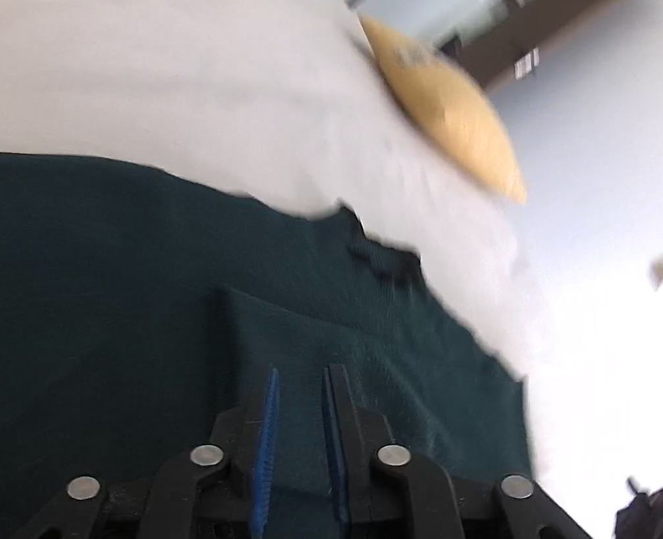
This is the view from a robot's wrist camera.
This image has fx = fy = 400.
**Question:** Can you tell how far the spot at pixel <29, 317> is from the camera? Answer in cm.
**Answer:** Approximately 13.5cm

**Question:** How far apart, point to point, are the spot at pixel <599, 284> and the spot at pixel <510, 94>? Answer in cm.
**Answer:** Approximately 146.9cm

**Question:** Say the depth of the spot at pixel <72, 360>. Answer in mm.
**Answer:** Approximately 143mm

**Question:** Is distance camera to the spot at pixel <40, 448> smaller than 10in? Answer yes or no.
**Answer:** Yes

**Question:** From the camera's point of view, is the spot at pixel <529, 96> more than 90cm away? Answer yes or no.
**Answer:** Yes

